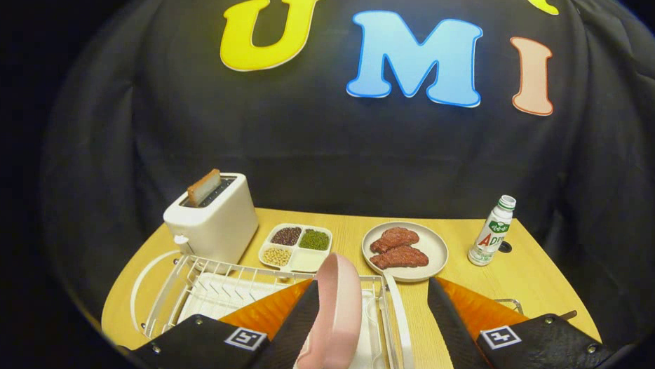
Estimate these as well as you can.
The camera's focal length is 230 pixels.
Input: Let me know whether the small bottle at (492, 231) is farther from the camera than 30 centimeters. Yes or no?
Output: yes
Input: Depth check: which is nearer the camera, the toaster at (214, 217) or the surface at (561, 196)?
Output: the toaster at (214, 217)
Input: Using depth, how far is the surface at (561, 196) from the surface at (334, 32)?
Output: 99.4 centimeters
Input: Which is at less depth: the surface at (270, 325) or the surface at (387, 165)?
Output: the surface at (270, 325)
